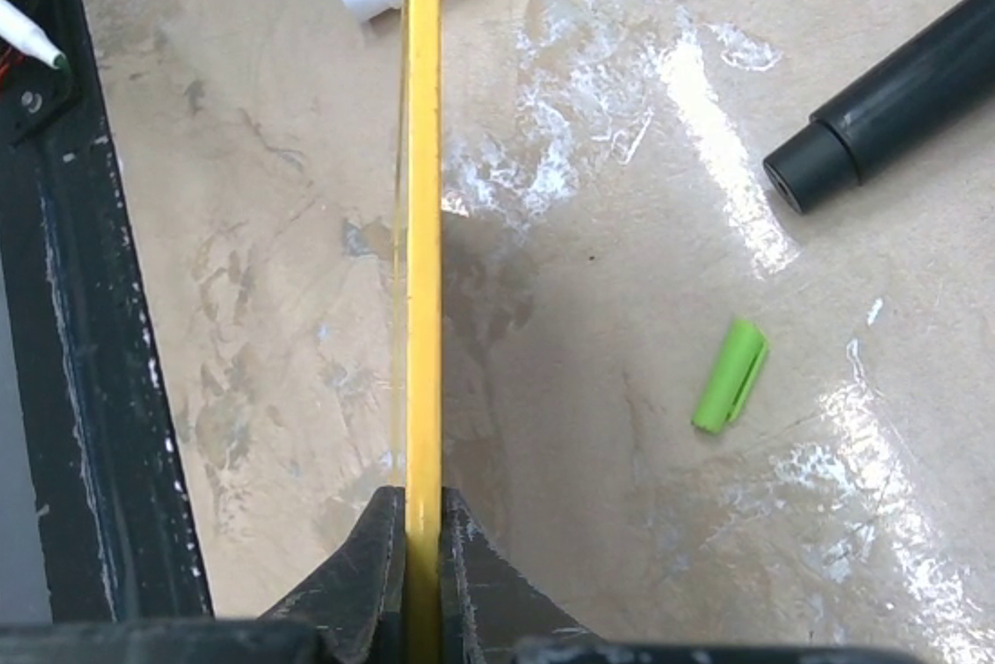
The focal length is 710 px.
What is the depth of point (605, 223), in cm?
29.5
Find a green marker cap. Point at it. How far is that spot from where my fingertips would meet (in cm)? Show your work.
Where the fingertips would meet: at (423, 504), depth ≈ 14.9 cm
Green marker cap: at (744, 353), depth ≈ 25.6 cm
Ahead = object depth − fingertip depth = 25.6 − 14.9 = 10.7 cm
Right of the fingertips ≈ 11.5 cm
Down from the fingertips ≈ -4.1 cm
Straight-line distance = √(ahead² + right² + down²) = √(10.7² + 11.5² + (-4.1)²) = 16.2 cm
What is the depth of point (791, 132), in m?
0.266
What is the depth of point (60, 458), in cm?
42.4
